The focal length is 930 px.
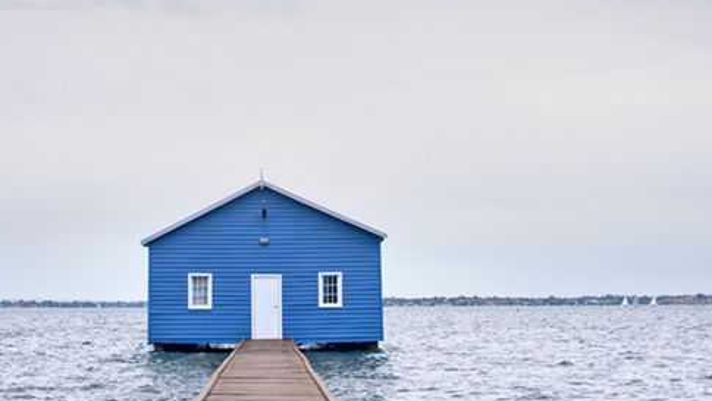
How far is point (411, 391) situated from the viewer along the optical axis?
79.5 ft

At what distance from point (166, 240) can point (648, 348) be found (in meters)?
33.4

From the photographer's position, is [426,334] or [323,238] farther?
[426,334]

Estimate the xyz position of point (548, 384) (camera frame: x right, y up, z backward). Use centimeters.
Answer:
(581, -561, -2934)

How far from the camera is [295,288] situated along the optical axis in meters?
29.9

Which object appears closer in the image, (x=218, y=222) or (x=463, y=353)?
(x=218, y=222)

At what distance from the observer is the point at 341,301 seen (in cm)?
3018

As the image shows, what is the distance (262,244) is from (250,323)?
258 cm

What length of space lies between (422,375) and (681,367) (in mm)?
13476

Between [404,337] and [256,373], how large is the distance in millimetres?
46310

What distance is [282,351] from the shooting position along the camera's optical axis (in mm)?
25564

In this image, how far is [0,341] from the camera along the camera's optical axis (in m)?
60.9

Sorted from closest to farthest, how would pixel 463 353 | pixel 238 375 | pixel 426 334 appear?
pixel 238 375, pixel 463 353, pixel 426 334

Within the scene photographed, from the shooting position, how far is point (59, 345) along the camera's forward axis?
176 ft

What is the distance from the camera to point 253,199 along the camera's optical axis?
29528mm

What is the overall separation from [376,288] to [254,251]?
13.7 ft

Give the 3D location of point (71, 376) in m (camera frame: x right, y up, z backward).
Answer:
(-9.38, -5.82, -29.98)

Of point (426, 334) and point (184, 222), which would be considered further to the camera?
point (426, 334)

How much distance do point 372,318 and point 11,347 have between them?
99.9 ft

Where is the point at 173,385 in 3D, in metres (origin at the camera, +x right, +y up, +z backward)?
(-4.73, -4.81, -23.89)

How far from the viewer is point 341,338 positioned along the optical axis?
30149 mm

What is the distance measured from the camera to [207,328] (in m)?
29.6

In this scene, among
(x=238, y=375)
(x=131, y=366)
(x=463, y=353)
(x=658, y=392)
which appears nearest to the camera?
(x=238, y=375)
